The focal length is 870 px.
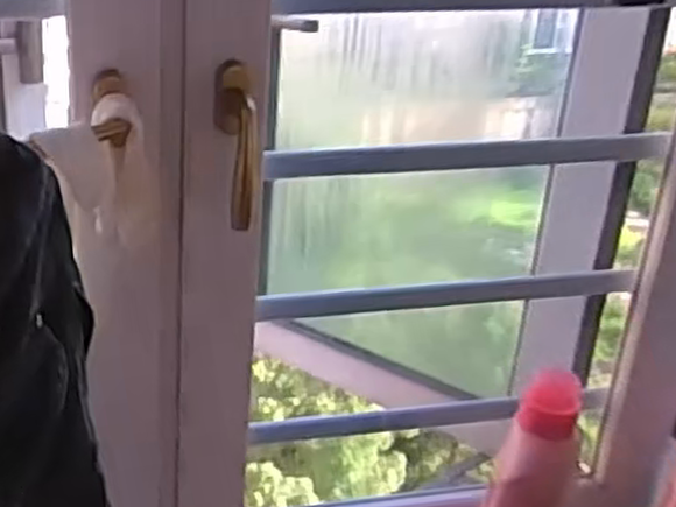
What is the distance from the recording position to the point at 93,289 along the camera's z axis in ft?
2.635

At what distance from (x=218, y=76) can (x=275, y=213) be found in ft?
2.141

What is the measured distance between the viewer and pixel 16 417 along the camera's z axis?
1.413ft

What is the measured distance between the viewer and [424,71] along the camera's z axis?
1216mm

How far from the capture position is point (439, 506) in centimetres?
105.3

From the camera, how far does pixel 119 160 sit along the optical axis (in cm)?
74.1

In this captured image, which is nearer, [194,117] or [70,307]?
[70,307]

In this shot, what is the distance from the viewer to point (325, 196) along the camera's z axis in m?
1.383

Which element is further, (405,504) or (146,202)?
(405,504)

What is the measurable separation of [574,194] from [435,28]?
273 mm

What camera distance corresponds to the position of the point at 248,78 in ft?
2.567

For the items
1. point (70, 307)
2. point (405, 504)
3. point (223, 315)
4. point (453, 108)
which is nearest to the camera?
point (70, 307)

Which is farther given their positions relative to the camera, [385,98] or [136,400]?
[385,98]

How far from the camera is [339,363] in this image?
145.5 cm

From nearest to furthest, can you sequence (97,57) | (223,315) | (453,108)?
(97,57) → (223,315) → (453,108)

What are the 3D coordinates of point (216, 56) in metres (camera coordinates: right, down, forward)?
(-0.112, -0.178, 0.776)

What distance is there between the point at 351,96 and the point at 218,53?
52.9cm

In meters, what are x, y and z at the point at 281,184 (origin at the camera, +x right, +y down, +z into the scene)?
(-0.097, -0.111, 1.408)

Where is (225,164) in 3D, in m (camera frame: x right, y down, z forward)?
(-0.109, -0.084, 0.820)

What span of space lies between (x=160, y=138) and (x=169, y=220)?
0.275 feet

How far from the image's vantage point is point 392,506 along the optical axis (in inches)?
42.01

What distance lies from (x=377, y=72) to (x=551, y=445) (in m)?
0.571

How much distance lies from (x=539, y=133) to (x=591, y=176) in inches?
3.27
